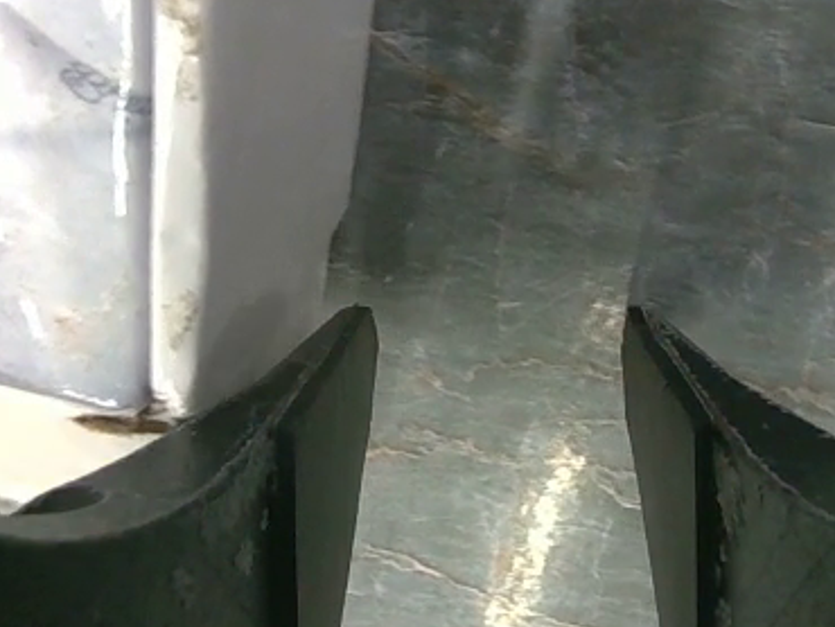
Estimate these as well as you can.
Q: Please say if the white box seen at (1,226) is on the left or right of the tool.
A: Left, as far as I can tell.
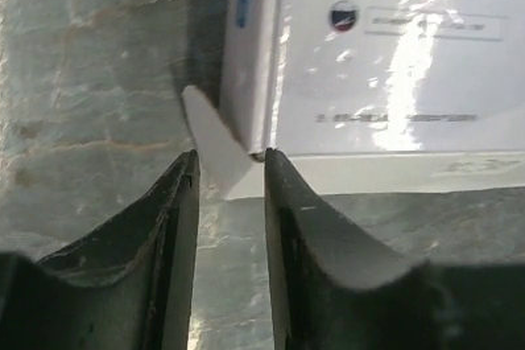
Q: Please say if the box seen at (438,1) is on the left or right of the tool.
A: Right, as far as I can tell.
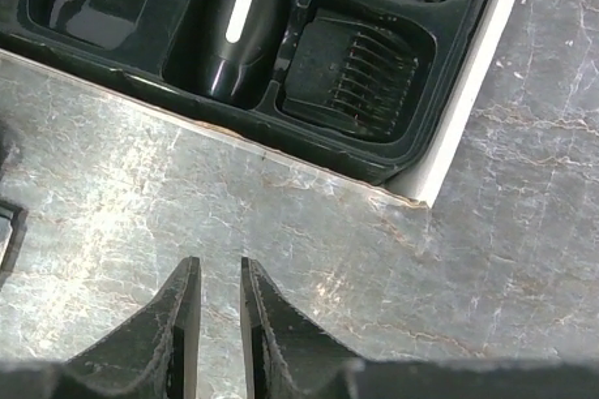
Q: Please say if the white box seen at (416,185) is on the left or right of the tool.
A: Right, as far as I can tell.
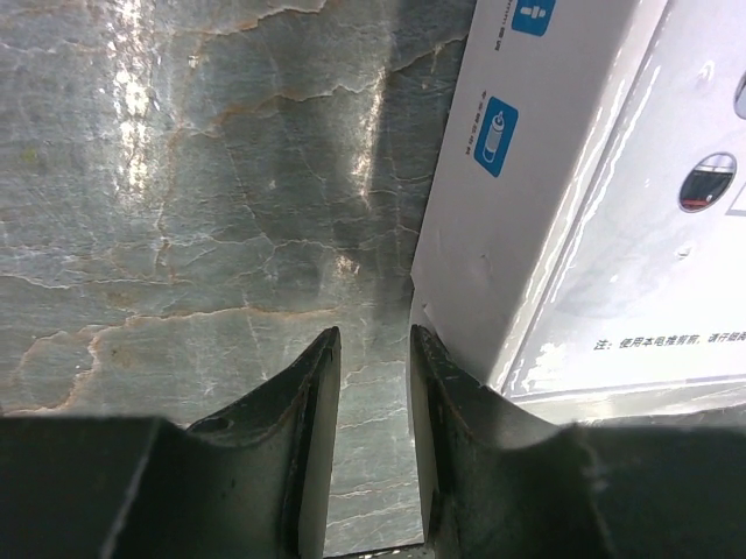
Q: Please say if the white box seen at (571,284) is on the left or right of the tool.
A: Right, as far as I can tell.
